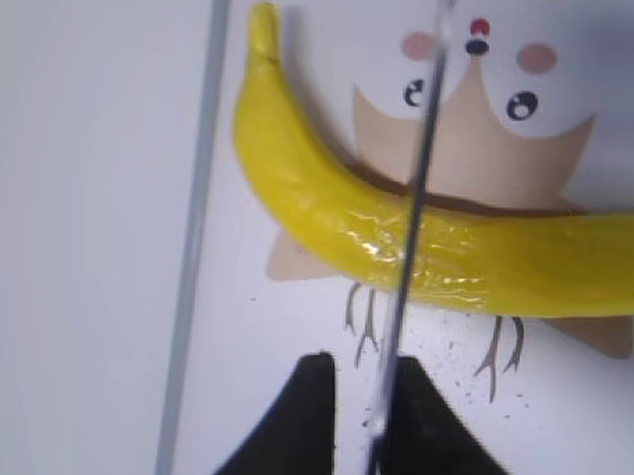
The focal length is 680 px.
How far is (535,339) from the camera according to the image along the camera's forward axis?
0.770 ft

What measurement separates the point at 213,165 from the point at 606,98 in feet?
0.475

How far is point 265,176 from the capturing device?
231 millimetres

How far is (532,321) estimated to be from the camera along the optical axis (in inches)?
9.23

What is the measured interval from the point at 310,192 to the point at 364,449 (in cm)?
10.3

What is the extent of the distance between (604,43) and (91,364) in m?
0.239

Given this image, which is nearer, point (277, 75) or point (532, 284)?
point (532, 284)

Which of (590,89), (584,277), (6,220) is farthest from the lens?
(6,220)

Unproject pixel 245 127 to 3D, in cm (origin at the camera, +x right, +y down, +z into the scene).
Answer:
(-2.4, -3.7, 23.2)

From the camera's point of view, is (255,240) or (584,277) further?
(255,240)

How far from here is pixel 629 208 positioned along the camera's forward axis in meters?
0.219

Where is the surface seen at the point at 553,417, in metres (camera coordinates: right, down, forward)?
(0.082, 0.062, 0.235)

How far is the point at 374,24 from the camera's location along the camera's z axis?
24.3cm

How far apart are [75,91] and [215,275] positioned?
0.326 feet

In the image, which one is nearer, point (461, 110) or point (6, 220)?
point (461, 110)

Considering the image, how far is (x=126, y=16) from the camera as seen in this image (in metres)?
0.282

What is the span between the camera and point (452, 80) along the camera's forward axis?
0.235 metres

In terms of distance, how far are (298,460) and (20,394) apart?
0.269 meters

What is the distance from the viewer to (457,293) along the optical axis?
0.692 feet

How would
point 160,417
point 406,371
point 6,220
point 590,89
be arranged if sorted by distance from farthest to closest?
point 6,220 > point 160,417 > point 590,89 > point 406,371

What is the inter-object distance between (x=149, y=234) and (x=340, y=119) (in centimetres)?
9.6

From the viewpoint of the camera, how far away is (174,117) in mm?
277

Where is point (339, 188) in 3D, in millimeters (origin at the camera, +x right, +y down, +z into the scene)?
(7, -16, 222)
